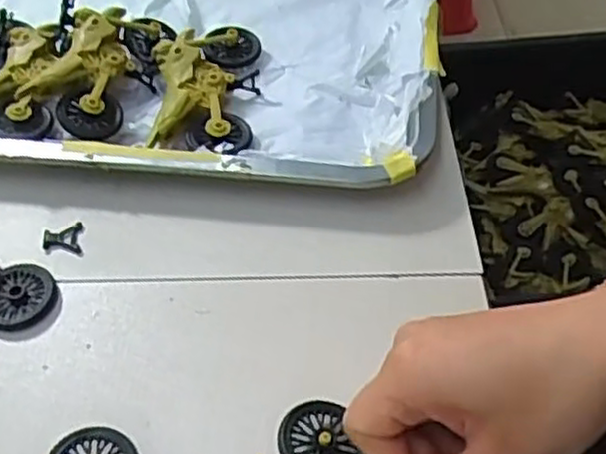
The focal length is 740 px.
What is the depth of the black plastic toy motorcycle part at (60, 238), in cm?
40.3
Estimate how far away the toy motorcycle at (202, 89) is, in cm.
45.7
